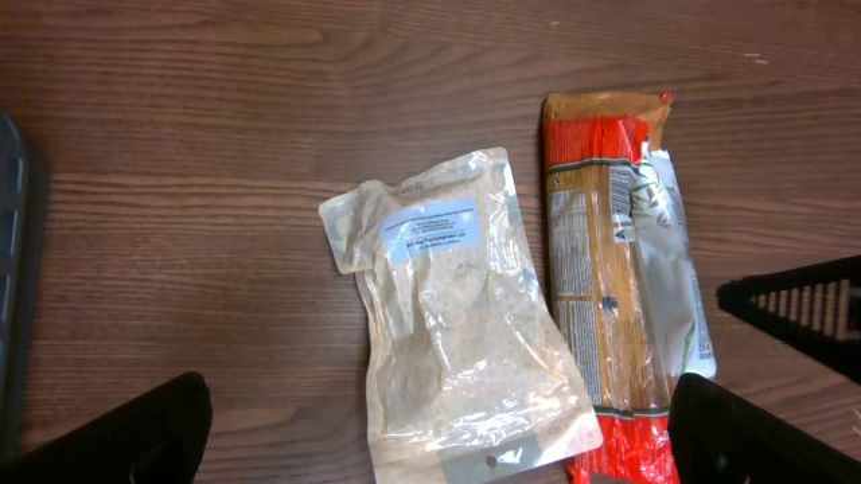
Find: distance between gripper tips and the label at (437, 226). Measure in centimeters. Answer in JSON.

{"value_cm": 21.8}

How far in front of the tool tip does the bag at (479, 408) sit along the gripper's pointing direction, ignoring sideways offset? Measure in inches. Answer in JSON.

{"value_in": 5.8}

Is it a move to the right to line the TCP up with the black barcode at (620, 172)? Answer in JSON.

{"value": true}

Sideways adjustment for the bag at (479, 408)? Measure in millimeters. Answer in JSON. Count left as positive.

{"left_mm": -32}

